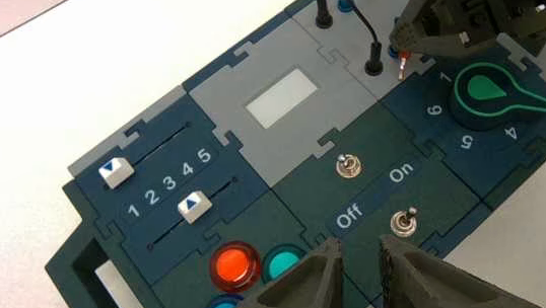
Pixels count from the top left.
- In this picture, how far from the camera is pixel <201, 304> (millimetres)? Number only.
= 287
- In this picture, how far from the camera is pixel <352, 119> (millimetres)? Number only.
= 316
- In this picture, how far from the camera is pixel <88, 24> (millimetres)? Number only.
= 468
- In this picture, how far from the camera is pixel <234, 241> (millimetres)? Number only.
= 295
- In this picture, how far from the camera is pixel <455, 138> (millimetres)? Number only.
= 296
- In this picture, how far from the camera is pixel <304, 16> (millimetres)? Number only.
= 355
